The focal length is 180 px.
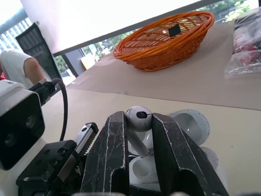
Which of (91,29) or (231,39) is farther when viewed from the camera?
(91,29)

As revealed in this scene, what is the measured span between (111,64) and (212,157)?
23.13 inches

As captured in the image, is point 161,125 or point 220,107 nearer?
point 161,125

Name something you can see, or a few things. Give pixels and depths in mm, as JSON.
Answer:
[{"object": "white earbud", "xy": [137, 118], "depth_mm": 94}]

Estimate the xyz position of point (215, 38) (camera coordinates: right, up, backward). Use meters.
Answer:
(0.222, 0.154, -0.466)

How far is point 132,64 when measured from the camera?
1.486 feet

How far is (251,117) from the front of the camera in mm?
239

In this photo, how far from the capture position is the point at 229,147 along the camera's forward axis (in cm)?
21.9

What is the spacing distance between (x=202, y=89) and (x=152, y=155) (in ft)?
0.83

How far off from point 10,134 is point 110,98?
1.135 feet

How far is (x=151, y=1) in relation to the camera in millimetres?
792

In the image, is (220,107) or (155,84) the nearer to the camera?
(220,107)

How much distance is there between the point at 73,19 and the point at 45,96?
1.09 m

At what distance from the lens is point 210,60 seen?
15.49 inches

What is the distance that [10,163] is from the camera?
10.8cm

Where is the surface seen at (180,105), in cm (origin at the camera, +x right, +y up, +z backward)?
(8.8, -1.4, -31.7)

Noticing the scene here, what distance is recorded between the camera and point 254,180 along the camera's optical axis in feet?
0.59

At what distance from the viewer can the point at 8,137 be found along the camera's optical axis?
0.337 feet
